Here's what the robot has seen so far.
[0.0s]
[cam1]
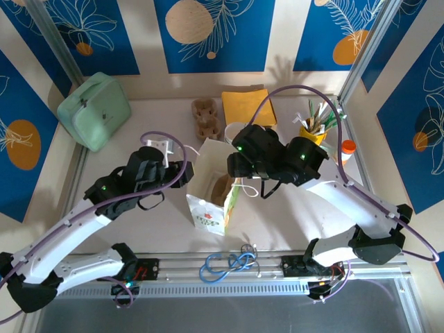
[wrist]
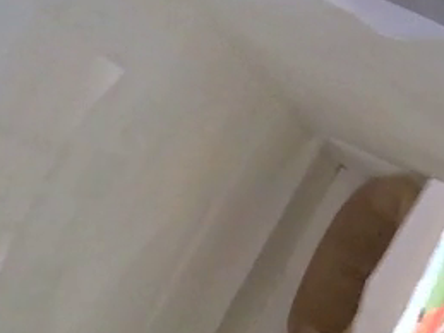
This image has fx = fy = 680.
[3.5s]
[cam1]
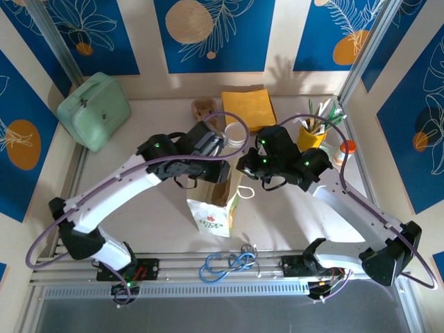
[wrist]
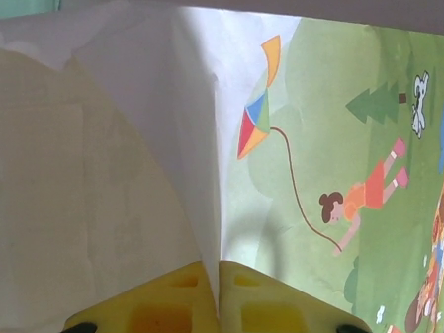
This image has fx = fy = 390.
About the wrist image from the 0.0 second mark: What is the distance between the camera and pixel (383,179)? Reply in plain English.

Around 15.0 in.

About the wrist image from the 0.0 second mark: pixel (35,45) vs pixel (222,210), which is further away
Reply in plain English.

It's pixel (222,210).

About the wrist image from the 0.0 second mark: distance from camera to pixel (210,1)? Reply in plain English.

I'd estimate 8.5 in.

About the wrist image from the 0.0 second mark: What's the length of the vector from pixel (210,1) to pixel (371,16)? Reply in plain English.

I get 3.0 in.

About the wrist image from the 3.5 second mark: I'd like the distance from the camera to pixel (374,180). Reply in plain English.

Depth: 6.4 in.

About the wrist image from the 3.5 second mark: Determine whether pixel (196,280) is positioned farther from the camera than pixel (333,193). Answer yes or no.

no

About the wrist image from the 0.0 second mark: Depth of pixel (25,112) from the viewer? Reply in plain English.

Maybe 8.1 in.

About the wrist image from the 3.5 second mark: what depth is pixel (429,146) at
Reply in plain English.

Around 7.8 in.

